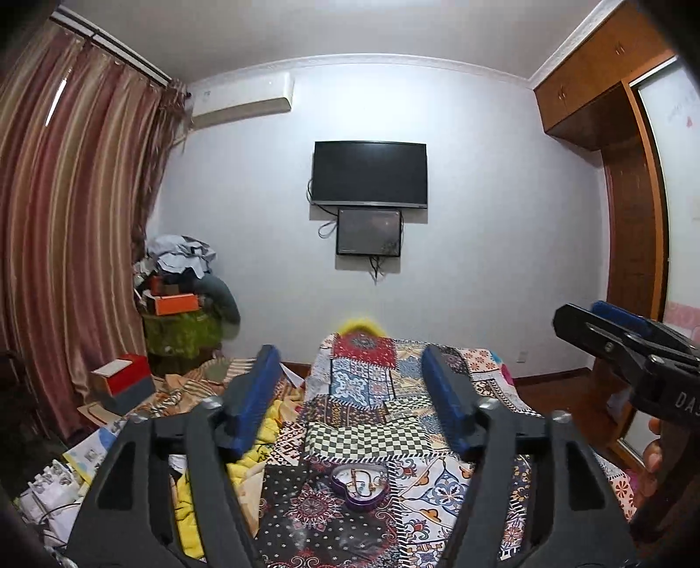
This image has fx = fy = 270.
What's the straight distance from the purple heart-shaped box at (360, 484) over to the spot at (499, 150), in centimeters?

206.6

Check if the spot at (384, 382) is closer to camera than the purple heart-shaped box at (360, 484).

No

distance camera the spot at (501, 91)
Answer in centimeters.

150.6

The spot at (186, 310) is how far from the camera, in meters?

1.383

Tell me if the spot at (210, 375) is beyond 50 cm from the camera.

Yes

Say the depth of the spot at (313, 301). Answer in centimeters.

177.2

